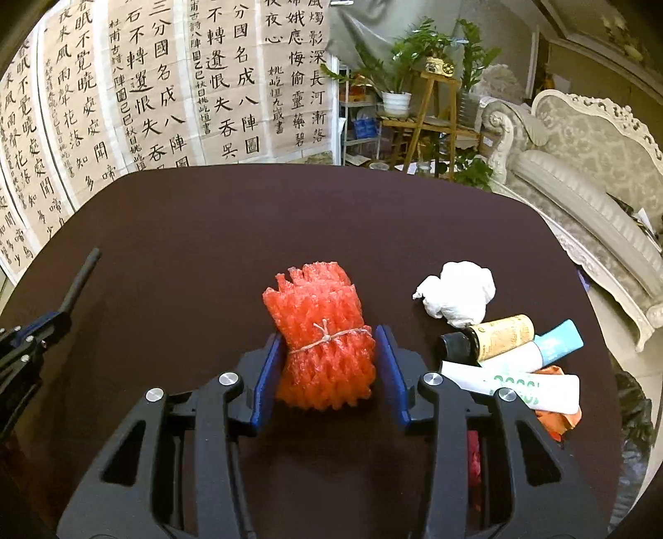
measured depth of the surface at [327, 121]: 105 cm
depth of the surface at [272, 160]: 104 cm
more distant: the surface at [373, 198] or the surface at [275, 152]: the surface at [275, 152]
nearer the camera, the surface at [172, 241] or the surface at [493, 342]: the surface at [493, 342]
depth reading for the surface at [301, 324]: 11 cm
